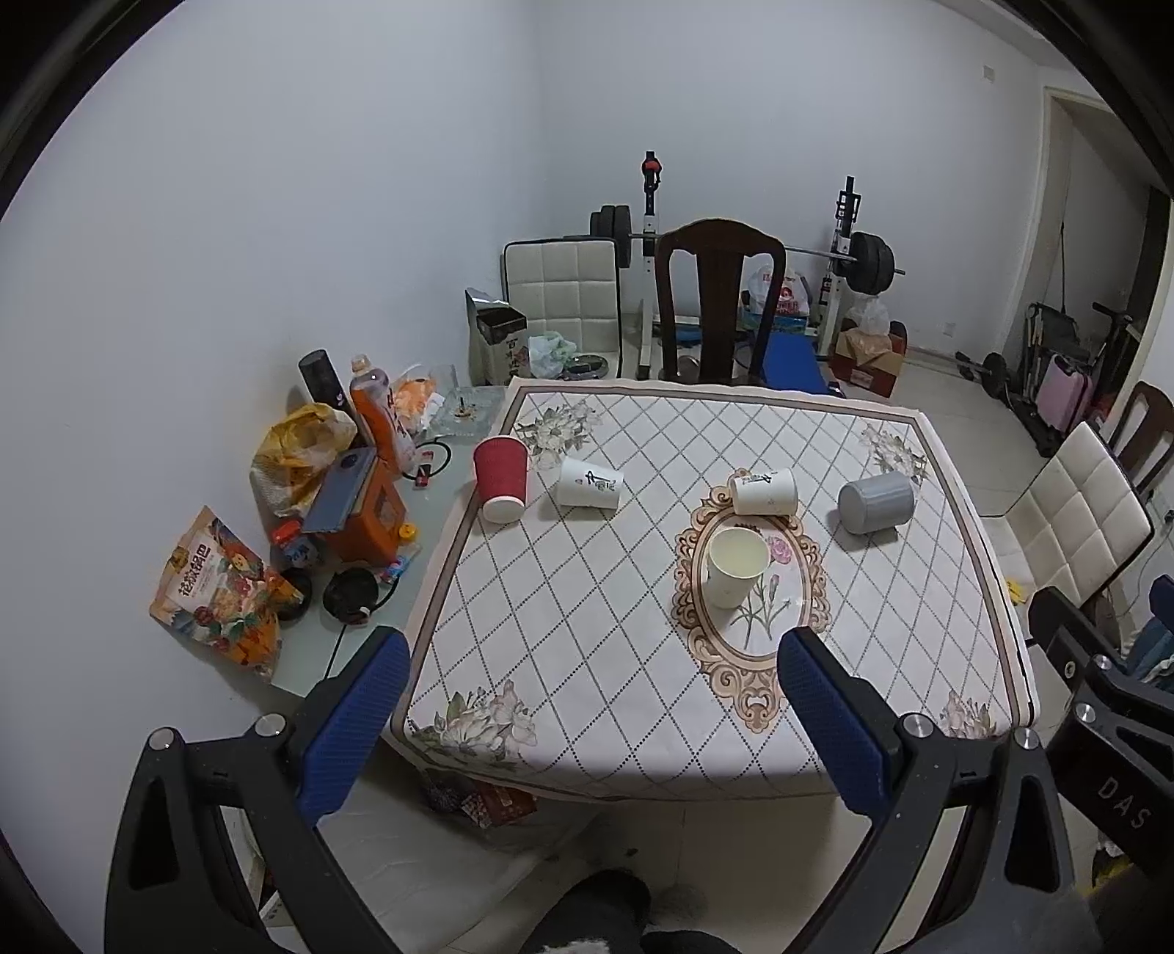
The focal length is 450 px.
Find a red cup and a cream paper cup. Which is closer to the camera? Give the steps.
Red cup: at (501, 479), depth ≈ 63.9 cm
Cream paper cup: at (736, 577), depth ≈ 47.8 cm
Comparison: 47.8 < 63.9
Closer: cream paper cup
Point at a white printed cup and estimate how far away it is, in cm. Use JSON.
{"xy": [764, 490], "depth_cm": 60.1}
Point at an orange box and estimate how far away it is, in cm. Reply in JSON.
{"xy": [360, 514], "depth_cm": 54.0}
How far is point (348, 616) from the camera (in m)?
0.550
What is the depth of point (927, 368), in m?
2.292
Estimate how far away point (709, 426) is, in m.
0.785
